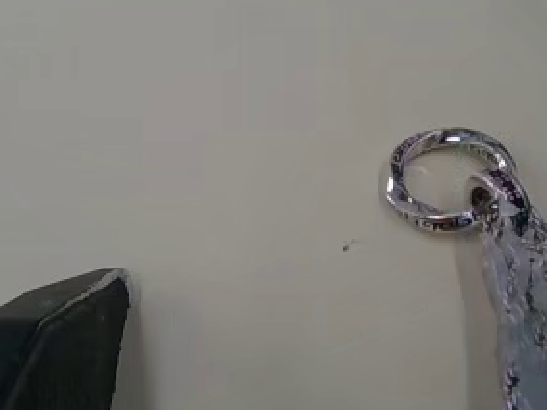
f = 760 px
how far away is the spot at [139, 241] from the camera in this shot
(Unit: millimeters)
About 111 millimeters

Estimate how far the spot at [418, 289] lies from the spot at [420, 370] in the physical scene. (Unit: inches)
About 0.5 inches

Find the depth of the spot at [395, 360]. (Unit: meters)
About 0.098 meters

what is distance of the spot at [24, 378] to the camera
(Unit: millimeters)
About 69 millimeters

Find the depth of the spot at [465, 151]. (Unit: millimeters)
About 119 millimeters

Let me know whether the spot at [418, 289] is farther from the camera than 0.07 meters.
Yes

